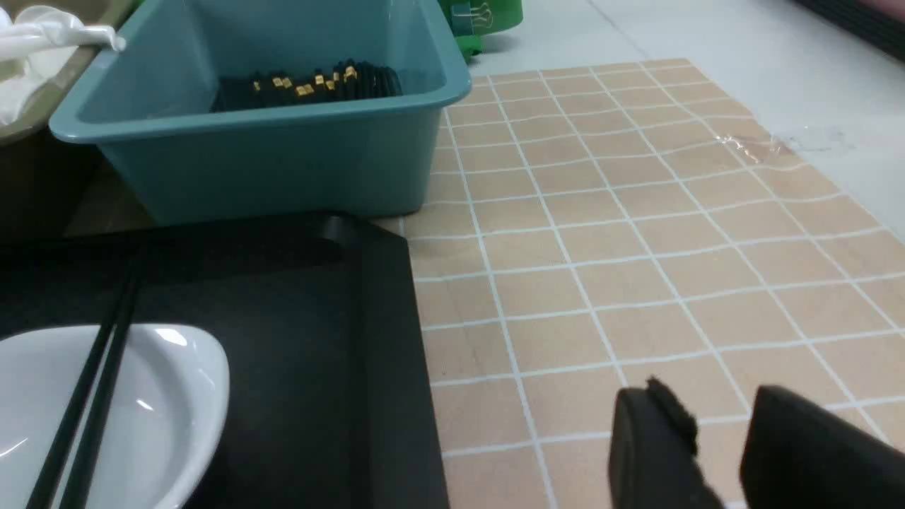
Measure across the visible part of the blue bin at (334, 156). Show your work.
Real span ~ 20.9 cm
Edge pixels: (56, 112), (440, 112)
Span in the image = 440 - 56 = 384 px
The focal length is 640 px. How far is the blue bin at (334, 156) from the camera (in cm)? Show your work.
Distance = focal length * real span / span in the image = 640 * 20.9 / 384 = 34.8 cm
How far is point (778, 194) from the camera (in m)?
0.421
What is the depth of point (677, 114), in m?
0.522
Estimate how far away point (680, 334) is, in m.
0.324
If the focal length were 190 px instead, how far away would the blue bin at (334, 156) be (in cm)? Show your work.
Distance = focal length * real span / span in the image = 190 * 20.9 / 384 = 10.3 cm
